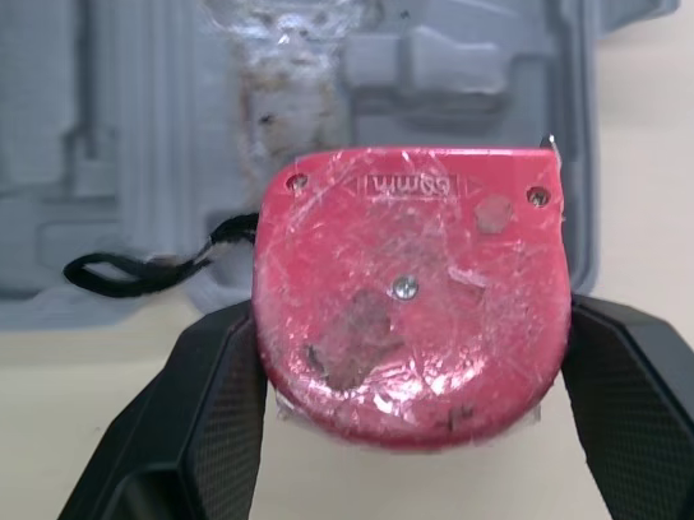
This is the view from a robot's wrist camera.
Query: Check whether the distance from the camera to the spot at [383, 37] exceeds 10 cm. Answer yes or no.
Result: Yes.
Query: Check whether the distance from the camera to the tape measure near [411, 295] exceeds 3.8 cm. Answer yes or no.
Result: Yes.
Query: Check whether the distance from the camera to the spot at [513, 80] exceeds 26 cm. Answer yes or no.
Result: No.
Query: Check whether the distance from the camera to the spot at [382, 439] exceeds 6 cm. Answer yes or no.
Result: Yes.
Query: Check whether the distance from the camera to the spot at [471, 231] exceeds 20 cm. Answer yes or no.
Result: No.
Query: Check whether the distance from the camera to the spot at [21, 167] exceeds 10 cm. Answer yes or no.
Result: Yes.
